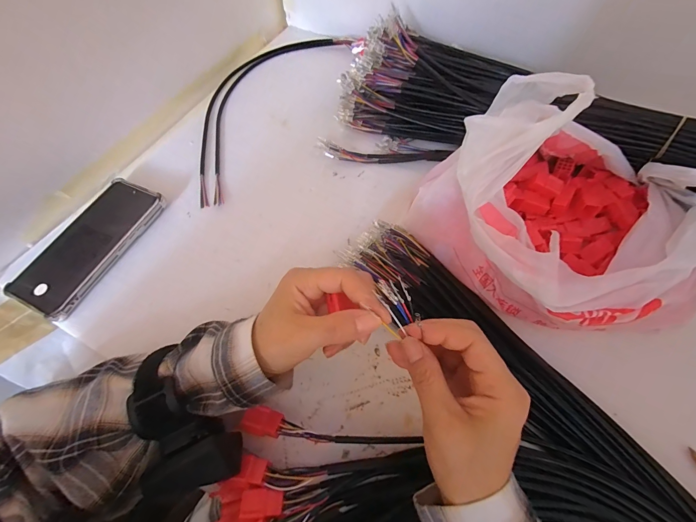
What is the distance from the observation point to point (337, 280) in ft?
0.72

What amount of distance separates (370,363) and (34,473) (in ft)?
0.84

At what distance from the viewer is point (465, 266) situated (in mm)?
311

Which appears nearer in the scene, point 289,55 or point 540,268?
point 540,268

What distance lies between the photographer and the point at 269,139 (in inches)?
16.96

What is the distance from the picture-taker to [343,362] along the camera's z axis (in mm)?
304

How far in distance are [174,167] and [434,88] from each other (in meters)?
0.34

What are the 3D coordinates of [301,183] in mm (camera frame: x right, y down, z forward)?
(-59, -96, 400)

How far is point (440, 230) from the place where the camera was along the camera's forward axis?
320 mm

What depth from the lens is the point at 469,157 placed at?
0.25m

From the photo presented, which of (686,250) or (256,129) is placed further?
(256,129)

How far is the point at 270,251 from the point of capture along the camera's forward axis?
35.4 centimetres

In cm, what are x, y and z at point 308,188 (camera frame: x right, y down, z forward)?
(-4.9, -8.9, 39.7)

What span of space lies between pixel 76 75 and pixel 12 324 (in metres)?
0.26

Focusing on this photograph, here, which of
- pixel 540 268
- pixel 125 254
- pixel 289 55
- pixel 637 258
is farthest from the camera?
pixel 289 55

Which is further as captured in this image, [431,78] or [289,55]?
[289,55]

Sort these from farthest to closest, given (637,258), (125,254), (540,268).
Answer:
(125,254) → (637,258) → (540,268)

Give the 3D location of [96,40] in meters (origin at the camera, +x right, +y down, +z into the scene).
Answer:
(-0.252, -0.221, 0.320)

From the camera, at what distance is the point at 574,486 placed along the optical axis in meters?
0.24

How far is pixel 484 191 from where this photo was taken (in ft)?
0.80

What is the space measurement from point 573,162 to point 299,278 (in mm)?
342

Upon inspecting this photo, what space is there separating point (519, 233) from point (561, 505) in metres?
0.21

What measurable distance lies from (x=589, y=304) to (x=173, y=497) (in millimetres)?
628
